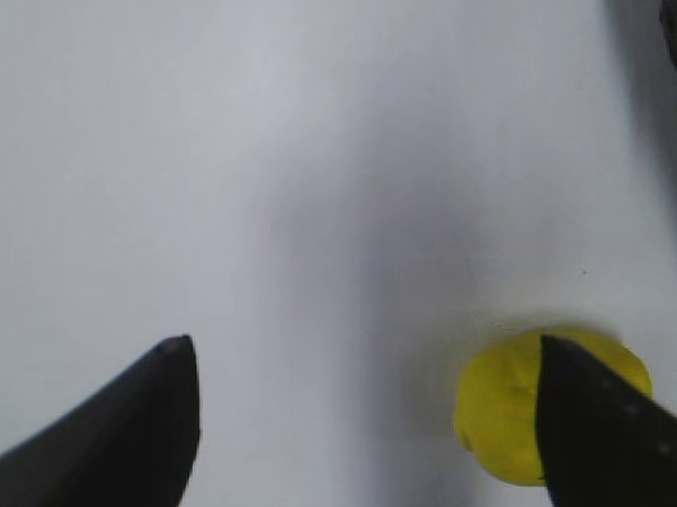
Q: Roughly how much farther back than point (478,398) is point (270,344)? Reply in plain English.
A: Close to 4.7 cm.
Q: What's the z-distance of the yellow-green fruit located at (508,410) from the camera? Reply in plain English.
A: Roughly 26.4 cm from the viewpoint.
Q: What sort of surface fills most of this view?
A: A plain, pale surface
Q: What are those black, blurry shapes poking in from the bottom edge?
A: Gripper fingers
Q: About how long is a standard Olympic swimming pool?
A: 50 metres
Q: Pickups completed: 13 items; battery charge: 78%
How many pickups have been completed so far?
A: 13 items have been picked up so far.
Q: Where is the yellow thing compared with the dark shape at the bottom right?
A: Next to it, partly behind it
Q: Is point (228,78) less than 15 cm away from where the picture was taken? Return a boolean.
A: False
